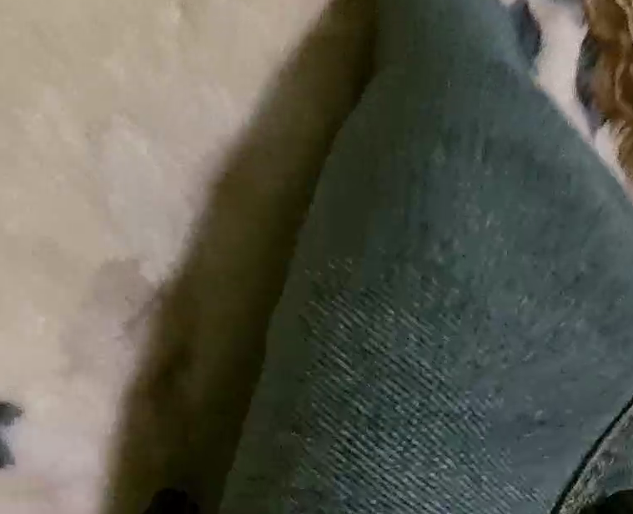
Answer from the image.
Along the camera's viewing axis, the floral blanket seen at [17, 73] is 8.7 centimeters out.
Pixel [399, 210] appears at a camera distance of 8.6 centimeters.
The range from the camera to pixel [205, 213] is 10.8 centimeters.
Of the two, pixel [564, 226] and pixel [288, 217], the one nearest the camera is pixel [564, 226].
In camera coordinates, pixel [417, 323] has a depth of 8.2 centimeters.
